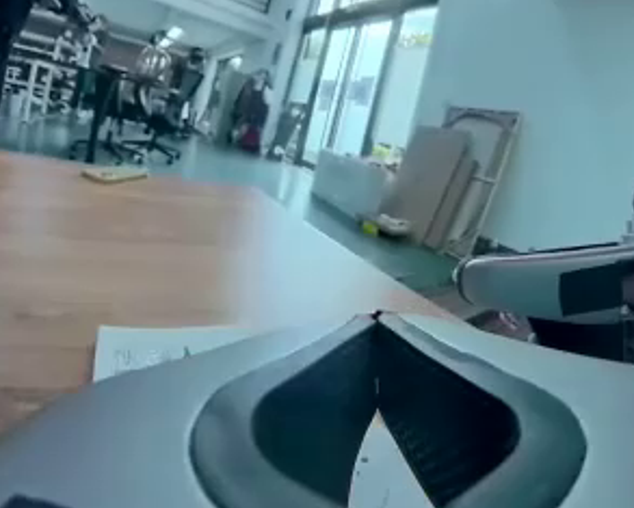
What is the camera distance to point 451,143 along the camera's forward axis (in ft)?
7.983

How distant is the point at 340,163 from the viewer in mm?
3052

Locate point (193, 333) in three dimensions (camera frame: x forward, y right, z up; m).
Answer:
(0.312, -0.113, -0.077)

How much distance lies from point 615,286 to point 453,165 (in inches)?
101.82

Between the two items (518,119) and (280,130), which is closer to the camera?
(518,119)

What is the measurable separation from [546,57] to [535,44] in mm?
150

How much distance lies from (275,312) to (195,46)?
6664 mm

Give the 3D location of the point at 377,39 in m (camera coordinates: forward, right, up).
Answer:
(3.462, 0.719, 2.670)

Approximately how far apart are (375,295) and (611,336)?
0.356m

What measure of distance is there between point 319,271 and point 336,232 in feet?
6.240

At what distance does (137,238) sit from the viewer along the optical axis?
46.8cm

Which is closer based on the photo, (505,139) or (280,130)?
(505,139)

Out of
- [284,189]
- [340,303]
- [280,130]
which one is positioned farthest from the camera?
[280,130]

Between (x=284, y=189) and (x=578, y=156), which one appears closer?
(x=578, y=156)

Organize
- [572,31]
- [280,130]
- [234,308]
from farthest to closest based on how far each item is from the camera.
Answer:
[280,130]
[572,31]
[234,308]

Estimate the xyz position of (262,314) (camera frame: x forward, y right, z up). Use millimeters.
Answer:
(377, -59, -67)

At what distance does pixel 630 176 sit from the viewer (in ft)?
4.945

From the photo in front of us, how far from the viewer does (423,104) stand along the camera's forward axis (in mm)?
2743

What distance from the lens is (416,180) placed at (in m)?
2.650

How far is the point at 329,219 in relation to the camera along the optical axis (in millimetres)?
2693

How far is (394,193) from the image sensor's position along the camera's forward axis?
2.785 meters

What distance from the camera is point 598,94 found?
1.546 m

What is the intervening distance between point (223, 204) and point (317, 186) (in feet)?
8.912
